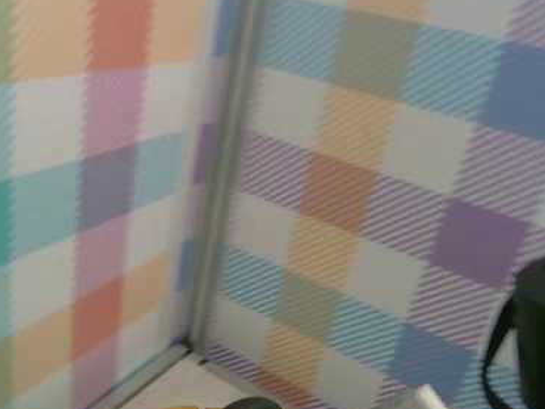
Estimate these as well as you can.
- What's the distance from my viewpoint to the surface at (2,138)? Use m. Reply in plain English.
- From the viewpoint of this photo, the surface at (2,138) is 0.473 m away.
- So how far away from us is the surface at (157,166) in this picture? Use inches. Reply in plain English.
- The camera sees the surface at (157,166) at a depth of 27.5 in.
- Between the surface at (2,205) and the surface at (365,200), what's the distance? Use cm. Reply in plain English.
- A string stretched from the surface at (2,205) to the surface at (365,200) would measure 43.4 cm.
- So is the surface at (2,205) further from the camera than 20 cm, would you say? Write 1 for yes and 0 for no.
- 1
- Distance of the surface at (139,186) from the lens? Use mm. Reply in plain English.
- The z-distance from the camera to the surface at (139,186) is 680 mm.
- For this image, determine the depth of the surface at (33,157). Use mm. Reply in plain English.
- The range from the camera to the surface at (33,157) is 512 mm.
